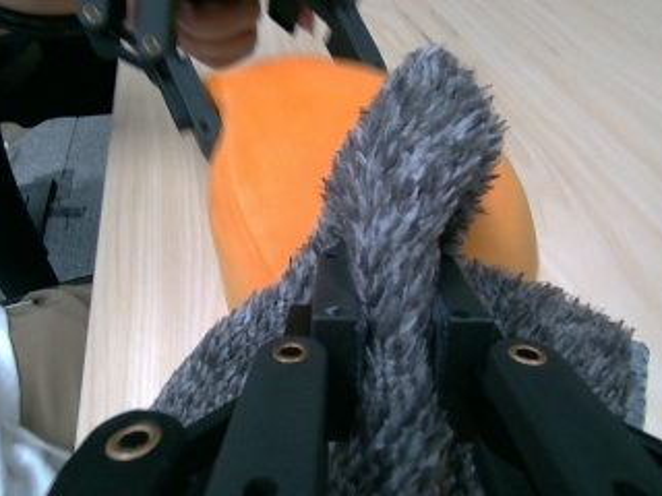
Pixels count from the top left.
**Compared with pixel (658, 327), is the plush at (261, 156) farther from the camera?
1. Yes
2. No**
2.

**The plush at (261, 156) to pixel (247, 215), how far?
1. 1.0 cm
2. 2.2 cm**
2.

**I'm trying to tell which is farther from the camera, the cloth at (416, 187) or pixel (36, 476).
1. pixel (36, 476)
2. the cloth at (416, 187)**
1.

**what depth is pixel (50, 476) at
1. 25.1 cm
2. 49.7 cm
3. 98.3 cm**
1.

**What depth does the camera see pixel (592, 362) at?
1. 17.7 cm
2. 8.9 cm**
2.

